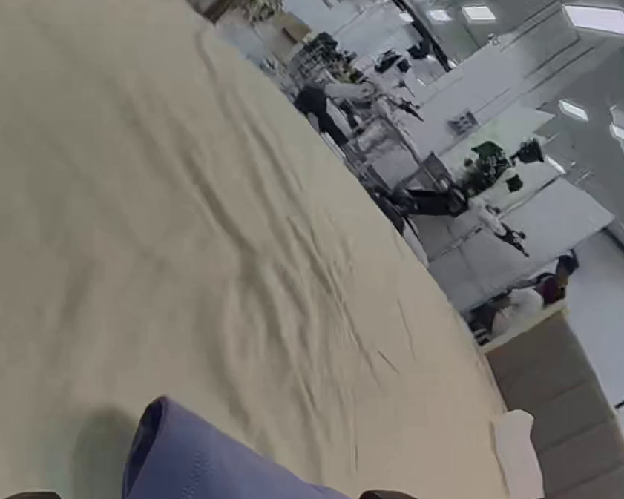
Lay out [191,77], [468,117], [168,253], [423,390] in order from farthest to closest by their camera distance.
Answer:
[468,117]
[423,390]
[191,77]
[168,253]

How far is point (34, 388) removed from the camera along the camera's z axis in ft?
0.359

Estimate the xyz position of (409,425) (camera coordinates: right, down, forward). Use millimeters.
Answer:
(111, 184, 423)

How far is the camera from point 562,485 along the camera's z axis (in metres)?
0.982

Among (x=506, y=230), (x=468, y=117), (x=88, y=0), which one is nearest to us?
(x=88, y=0)

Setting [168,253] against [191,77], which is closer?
[168,253]

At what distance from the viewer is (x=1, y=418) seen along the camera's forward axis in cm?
9.4

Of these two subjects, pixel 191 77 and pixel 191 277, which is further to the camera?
pixel 191 77

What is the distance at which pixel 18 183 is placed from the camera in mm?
152

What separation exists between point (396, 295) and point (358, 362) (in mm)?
331

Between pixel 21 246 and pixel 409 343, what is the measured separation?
21.85 inches

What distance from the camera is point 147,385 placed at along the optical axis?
0.506ft

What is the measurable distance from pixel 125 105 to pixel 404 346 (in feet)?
1.496

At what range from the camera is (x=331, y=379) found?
0.311 m

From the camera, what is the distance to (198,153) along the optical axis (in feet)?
1.088

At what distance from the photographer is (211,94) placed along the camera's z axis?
0.457 m

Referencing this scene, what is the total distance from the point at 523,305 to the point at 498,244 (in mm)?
561

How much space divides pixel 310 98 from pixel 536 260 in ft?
8.360

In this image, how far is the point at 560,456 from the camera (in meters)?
1.054

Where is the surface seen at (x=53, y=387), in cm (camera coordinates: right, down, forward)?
(-8.6, 4.5, 11.6)

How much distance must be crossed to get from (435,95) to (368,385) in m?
6.344

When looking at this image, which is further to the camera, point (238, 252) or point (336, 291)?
point (336, 291)

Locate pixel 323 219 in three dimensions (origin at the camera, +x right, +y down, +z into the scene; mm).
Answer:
(16, -38, 542)
